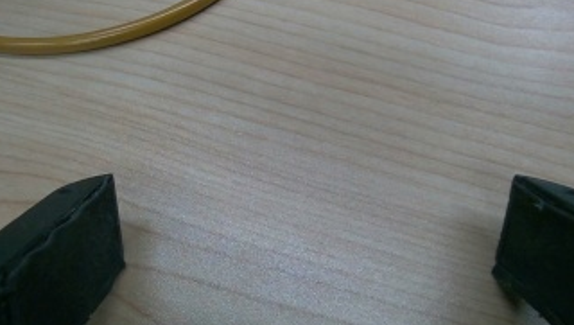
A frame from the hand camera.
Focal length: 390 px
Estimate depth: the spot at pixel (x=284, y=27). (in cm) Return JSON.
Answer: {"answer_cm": 14.7}
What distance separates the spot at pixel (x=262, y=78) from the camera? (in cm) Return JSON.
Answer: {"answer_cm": 13.8}
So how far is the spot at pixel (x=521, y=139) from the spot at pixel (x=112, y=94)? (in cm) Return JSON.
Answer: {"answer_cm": 14.0}
